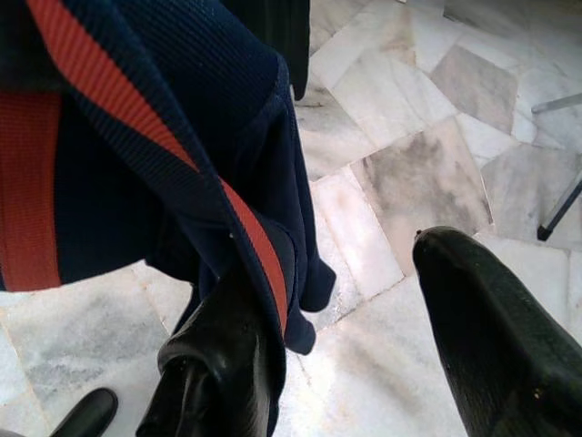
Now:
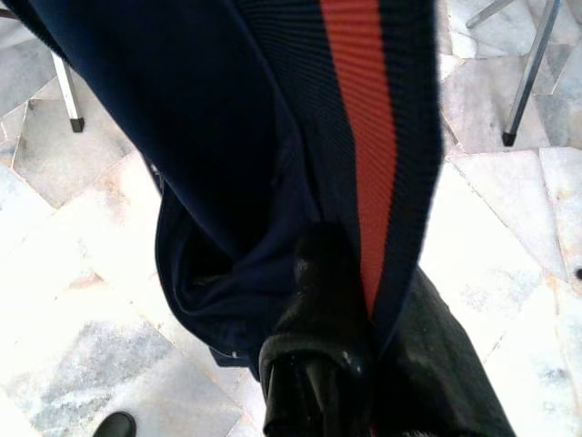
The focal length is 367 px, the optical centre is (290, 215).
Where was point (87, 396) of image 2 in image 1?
[82, 364]
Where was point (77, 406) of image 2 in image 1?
[70, 371]
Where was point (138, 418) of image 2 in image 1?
[121, 399]
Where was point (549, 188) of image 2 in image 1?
[571, 293]
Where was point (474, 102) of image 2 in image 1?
[519, 187]
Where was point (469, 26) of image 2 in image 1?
[534, 112]
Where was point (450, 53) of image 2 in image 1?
[508, 132]
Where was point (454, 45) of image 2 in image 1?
[514, 126]
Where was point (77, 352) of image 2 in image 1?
[84, 321]
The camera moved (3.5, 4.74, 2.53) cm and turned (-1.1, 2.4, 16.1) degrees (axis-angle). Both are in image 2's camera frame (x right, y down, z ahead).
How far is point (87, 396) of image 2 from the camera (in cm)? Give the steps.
In image 1: (82, 364)
Lens distortion: small
Corrected for the turn = (82, 364) rotated by (1.1, -2.4, -16.1) degrees = (113, 414)
Disparity in x = 113 - 87 = 26 px
Pixels from centre = 113 - 290 = -177 px
Depth = (focal length * move right - pixels from centre * move ahead) / disparity = (367 * 3.5 - (-177) * 2.53) / 26 = (1284.5 - (-447.81)) / 26 = 1732.31 / 26 = 66.6 cm
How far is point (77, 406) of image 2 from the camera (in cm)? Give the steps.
In image 1: (70, 371)
Lens distortion: small
Corrected for the turn = (70, 371) rotated by (1.1, -2.4, -16.1) degrees = (103, 424)
Disparity in x = 103 - 77 = 26 px
Pixels from centre = 103 - 290 = -187 px
Depth = (focal length * move right - pixels from centre * move ahead) / disparity = (367 * 3.5 - (-187) * 2.53) / 26 = (1284.5 - (-473.11)) / 26 = 1757.61 / 26 = 67.6 cm
